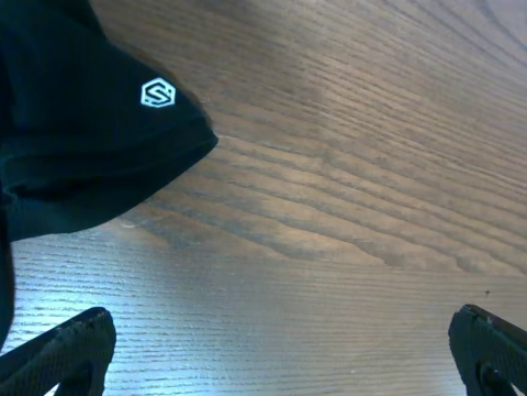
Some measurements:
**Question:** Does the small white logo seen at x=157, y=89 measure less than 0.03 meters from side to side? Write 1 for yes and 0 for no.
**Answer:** 1

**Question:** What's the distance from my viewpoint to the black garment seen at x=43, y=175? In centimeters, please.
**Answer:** Close to 16.3 centimeters.

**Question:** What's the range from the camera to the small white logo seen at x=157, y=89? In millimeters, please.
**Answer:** 190 millimeters.

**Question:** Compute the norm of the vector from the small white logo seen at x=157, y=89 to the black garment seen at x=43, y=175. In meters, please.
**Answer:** Looks like 0.070 meters.

